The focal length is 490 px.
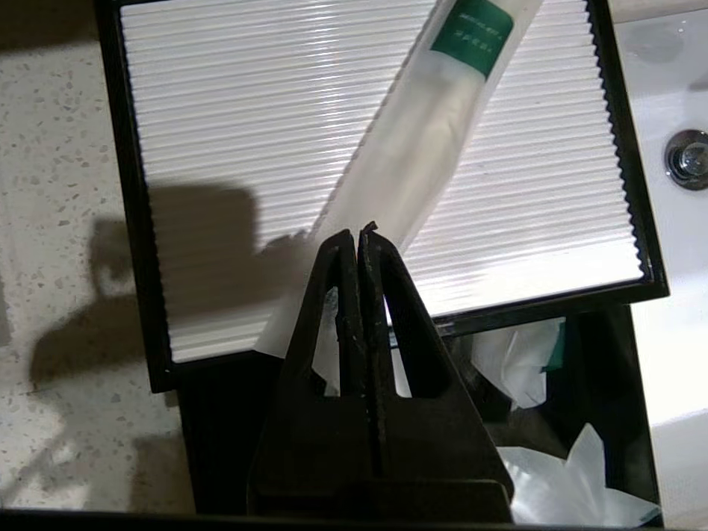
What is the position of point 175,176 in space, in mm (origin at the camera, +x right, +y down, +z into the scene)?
(-70, -35, 186)

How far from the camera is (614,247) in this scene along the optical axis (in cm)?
21.5

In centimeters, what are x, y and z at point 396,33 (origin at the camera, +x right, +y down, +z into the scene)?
(1.7, -9.6, 20.4)

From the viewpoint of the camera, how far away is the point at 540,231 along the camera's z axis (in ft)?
0.685

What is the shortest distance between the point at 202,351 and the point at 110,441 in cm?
10.1

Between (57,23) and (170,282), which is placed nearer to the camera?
(170,282)

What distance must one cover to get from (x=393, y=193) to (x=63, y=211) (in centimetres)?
17.5

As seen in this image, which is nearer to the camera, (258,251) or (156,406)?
(258,251)

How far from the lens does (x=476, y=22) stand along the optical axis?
0.191 metres

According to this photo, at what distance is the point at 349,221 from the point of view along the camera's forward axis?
0.180m

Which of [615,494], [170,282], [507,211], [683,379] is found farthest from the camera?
[683,379]

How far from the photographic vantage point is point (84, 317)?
23.7 centimetres

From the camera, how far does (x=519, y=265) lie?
0.206m

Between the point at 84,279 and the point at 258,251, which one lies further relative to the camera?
the point at 84,279

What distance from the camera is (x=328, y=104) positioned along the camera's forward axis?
19.8 cm

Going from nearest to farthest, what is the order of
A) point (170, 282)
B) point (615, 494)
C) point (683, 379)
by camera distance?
point (170, 282) → point (615, 494) → point (683, 379)

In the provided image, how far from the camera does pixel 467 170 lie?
0.205 m

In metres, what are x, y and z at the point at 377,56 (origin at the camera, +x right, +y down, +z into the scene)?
(0.009, -0.087, 0.203)

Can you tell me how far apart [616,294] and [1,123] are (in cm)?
30.7

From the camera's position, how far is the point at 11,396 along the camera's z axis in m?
0.228

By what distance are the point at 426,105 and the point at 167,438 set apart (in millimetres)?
201

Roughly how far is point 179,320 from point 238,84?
9.8 cm

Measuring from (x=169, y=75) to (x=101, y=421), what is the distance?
17.1 centimetres
